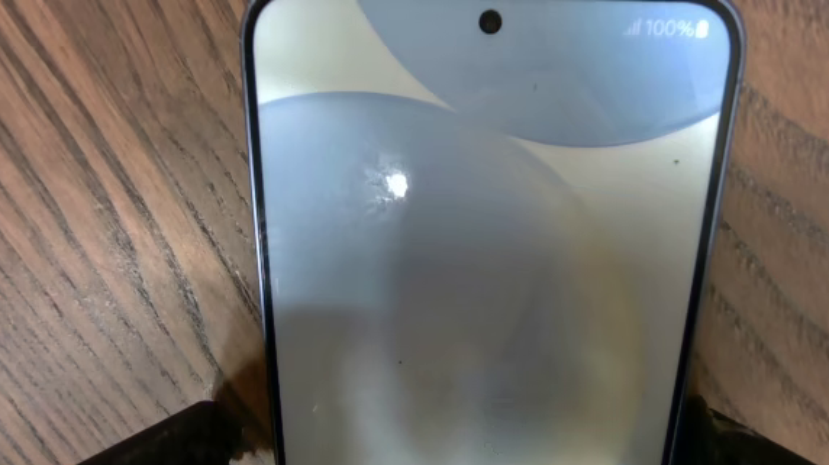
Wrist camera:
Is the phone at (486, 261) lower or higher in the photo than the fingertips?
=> Higher
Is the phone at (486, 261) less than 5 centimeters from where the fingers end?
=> Yes
